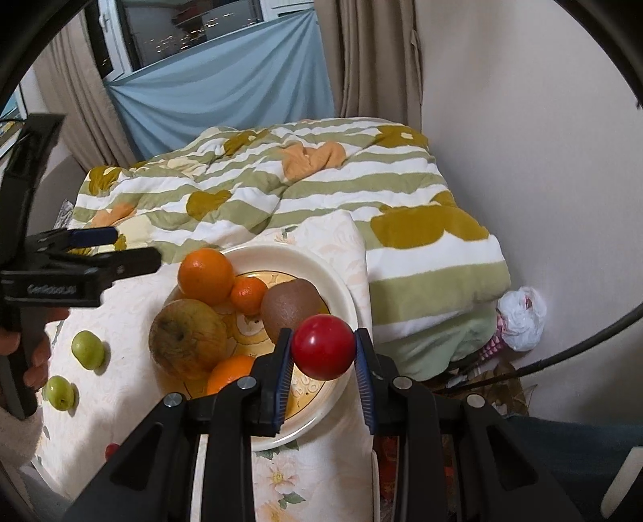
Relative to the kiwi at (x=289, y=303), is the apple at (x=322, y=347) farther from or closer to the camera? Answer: closer
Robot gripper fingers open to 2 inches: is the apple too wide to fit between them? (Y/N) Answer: N
